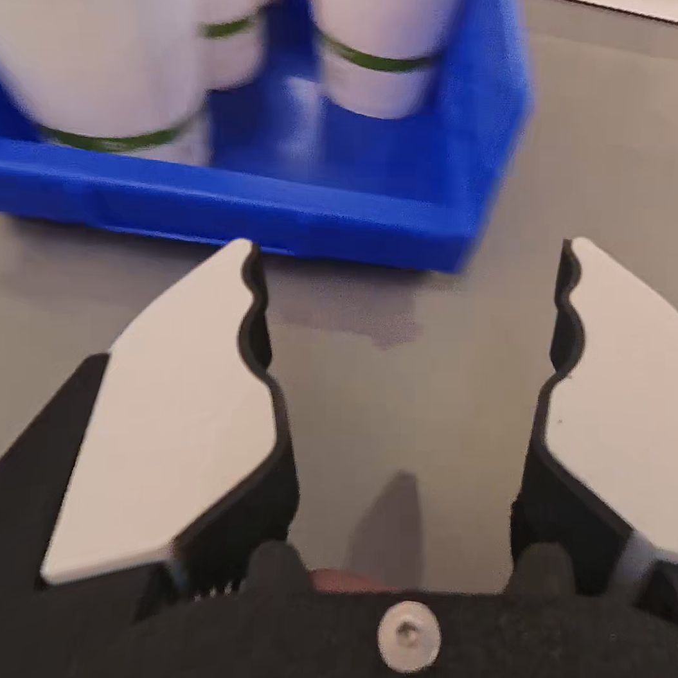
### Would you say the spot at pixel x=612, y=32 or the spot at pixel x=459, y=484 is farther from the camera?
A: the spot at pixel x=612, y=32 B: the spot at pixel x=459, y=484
A

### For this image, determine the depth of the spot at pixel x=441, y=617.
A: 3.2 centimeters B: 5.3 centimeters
B

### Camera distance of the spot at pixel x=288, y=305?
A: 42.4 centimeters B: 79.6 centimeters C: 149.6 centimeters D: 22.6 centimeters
D

